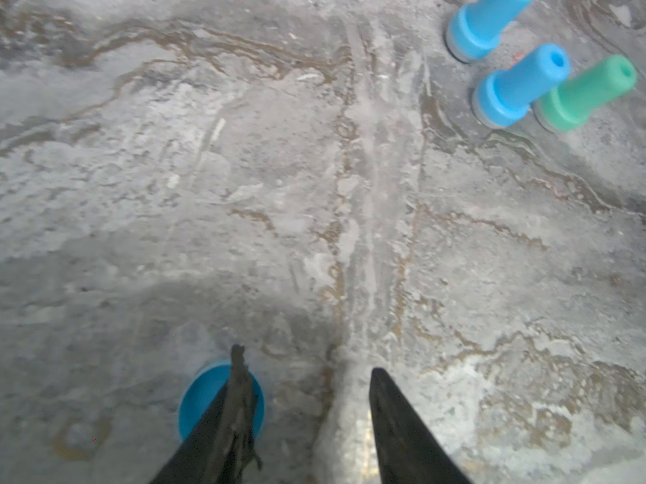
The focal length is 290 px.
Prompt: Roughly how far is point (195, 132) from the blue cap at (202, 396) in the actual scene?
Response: Approx. 84 mm.

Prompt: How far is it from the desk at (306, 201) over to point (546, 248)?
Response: Approx. 118 mm.

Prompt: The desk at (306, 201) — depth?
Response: Approx. 112 mm.

